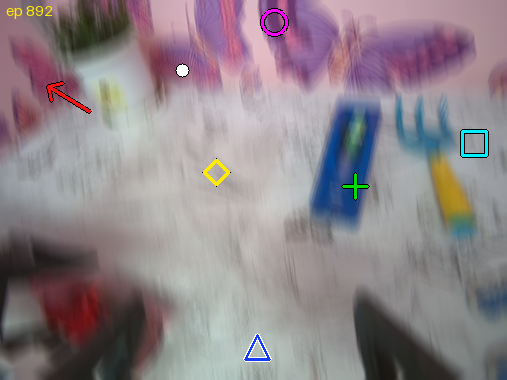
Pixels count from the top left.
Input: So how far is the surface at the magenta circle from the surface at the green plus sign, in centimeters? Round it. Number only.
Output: 37
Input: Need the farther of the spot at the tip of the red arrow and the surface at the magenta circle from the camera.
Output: spot at the tip of the red arrow
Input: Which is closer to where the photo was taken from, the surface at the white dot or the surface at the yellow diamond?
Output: surface at the yellow diamond
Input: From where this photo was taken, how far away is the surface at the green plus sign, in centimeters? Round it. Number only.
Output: 24
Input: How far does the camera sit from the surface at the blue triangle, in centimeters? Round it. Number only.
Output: 22
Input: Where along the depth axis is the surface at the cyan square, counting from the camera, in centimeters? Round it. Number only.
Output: 32
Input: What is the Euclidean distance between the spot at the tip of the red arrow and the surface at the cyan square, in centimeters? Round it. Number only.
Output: 102
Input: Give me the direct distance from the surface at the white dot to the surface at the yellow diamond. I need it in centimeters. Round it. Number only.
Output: 37
